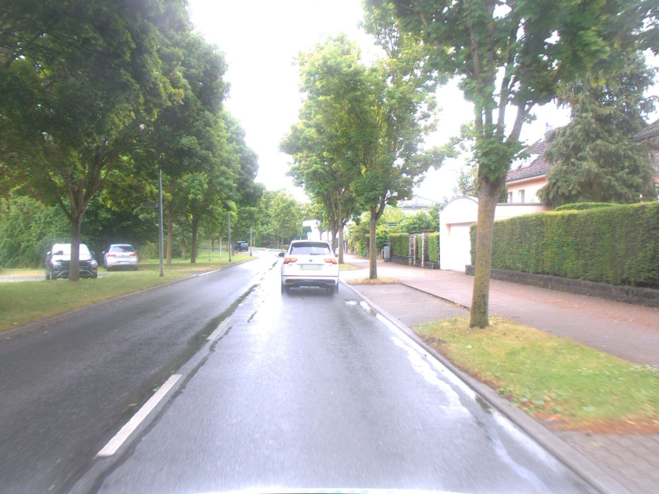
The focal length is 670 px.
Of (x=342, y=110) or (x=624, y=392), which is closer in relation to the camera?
(x=624, y=392)

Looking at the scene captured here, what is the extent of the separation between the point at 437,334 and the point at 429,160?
1465 centimetres

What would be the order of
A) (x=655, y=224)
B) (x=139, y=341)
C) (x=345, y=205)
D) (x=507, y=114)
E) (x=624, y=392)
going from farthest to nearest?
(x=345, y=205), (x=655, y=224), (x=507, y=114), (x=139, y=341), (x=624, y=392)

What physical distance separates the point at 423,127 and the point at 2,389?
849 inches

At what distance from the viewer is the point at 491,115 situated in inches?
419

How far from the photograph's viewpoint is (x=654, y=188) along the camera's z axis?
29.7m

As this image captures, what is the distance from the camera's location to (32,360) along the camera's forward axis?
8624 mm

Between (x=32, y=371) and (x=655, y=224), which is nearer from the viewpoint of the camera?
(x=32, y=371)

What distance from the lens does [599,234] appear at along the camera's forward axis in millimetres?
16858

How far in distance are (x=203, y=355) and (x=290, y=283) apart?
1060 centimetres

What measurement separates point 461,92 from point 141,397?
7940mm

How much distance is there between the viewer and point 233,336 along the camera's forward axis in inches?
430

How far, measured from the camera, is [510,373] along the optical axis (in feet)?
24.9

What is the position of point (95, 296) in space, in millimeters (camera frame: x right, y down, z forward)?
(-6226, 1251, 17512)

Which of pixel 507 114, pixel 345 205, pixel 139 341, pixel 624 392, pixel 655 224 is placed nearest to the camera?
pixel 624 392

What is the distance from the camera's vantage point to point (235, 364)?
27.6ft

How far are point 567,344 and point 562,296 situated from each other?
29.4 feet

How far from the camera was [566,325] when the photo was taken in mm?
11380

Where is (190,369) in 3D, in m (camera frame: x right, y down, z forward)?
(-1.69, 1.42, 8.06)

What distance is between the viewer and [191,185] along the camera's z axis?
37656 mm

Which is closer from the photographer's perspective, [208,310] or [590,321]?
[590,321]

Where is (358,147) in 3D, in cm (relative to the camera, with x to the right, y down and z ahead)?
(108, -358, 2502)

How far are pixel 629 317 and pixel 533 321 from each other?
1.73 m
